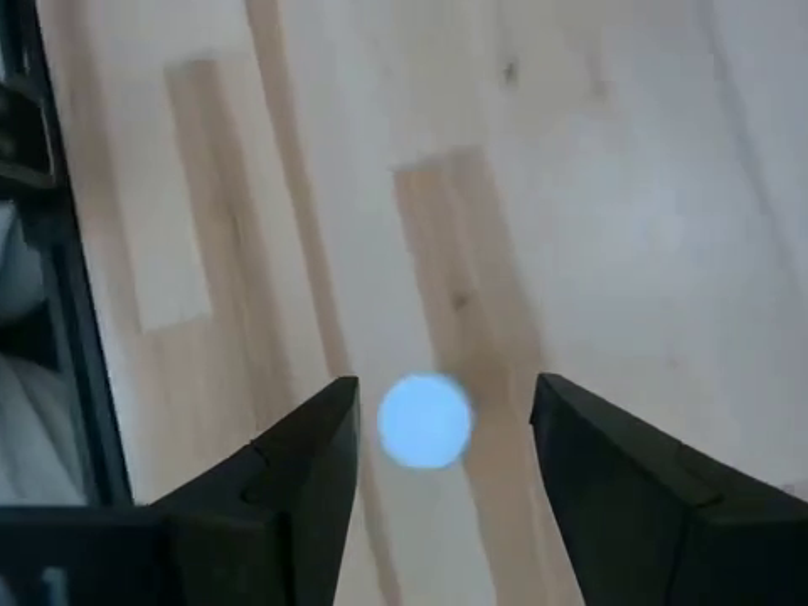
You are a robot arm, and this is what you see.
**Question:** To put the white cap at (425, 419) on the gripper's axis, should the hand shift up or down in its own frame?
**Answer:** down

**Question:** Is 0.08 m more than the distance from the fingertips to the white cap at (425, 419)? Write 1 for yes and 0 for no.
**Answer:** 1

